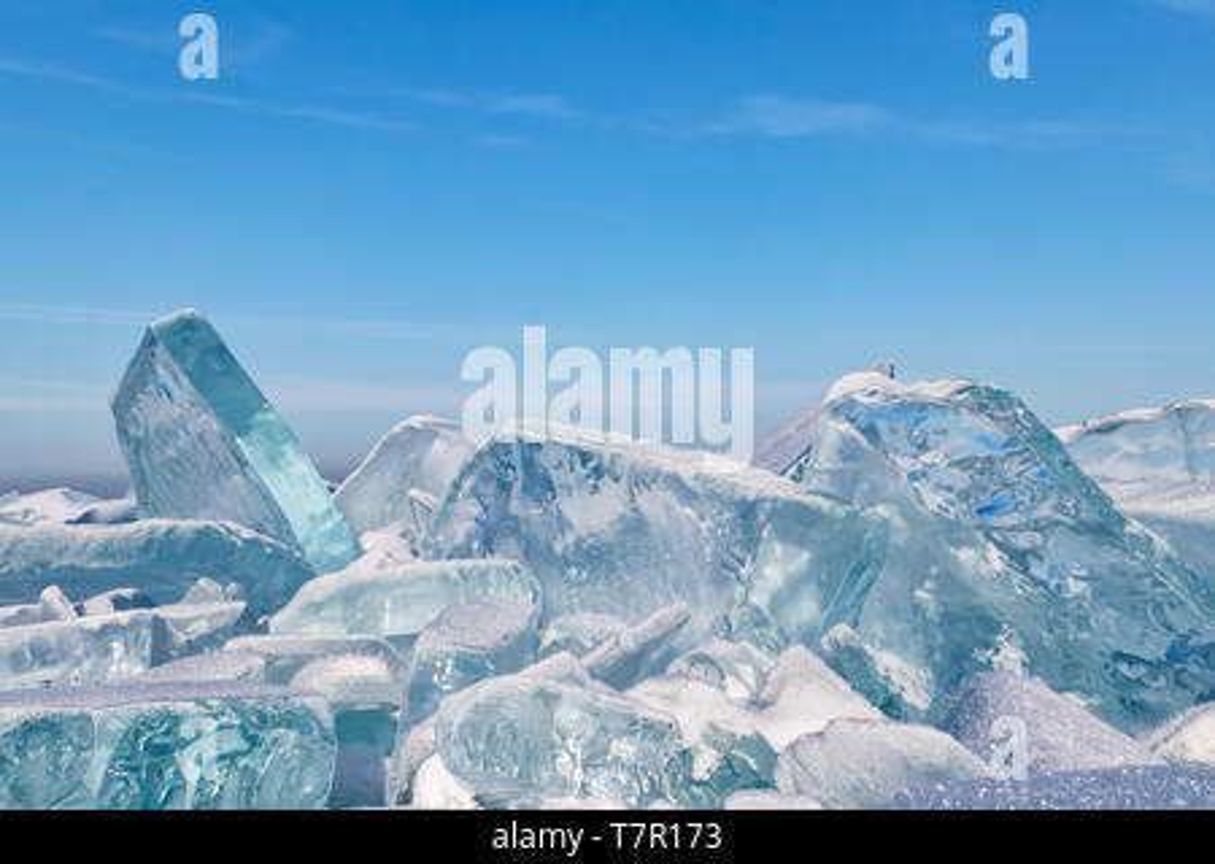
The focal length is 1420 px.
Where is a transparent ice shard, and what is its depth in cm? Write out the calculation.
Position in the image: (654, 533)
Opposite edges: (449, 495), (876, 565)
Size in the image = sqrt((876 - 449)^2 + (565 - 495)^2) = 433 px
True size ≈ 110.7 cm
Distance from the camera = focal length * true size / size in the image = 1420 * 110.7 / 433 = 363.0 cm
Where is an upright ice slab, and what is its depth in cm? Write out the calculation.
Position in the image: (220, 444)
Opposite edges: (136, 355), (338, 568)
Size in the image = sqrt((338 - 136)^2 + (568 - 355)^2) = 294 px
True size ≈ 83.1 cm
Distance from the camera = focal length * true size / size in the image = 1420 * 83.1 / 294 = 401.4 cm
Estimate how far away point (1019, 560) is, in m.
3.273
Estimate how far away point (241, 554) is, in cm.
381.4
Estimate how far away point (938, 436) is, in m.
3.344
